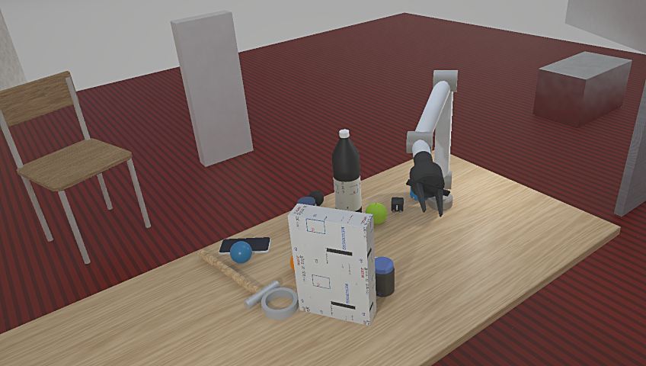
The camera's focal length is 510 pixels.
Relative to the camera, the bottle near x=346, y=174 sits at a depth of 1.62 metres.
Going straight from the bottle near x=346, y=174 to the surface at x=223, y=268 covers 0.47 metres.
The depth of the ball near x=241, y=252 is 1.52 metres.
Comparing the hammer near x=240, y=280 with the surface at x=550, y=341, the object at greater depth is the surface at x=550, y=341.
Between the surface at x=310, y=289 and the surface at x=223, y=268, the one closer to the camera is the surface at x=310, y=289.
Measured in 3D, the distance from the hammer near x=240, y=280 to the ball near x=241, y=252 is 0.09 metres.
